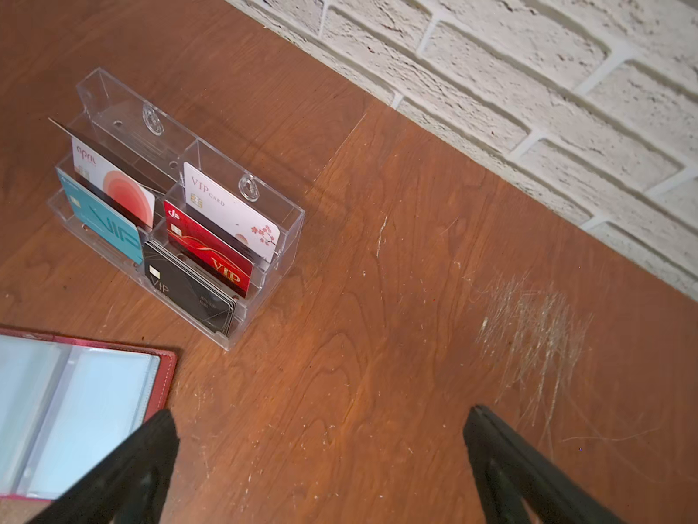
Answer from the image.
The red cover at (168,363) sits 0.238 m from the camera.
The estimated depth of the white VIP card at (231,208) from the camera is 0.212 m.
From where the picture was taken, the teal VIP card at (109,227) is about 0.238 m away.
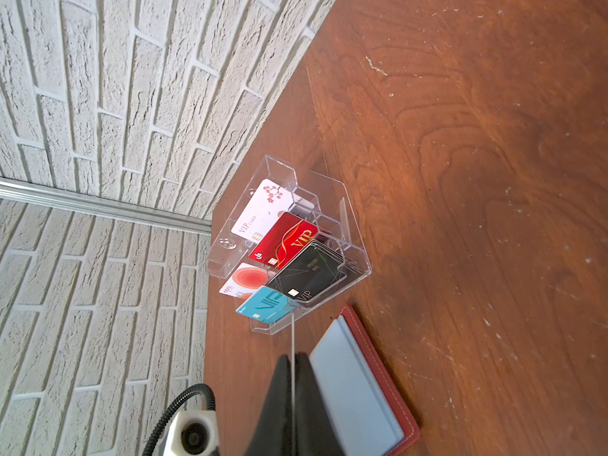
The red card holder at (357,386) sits 0.218 m from the camera.
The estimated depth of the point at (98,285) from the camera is 0.617 m.
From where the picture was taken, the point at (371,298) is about 0.234 m away.
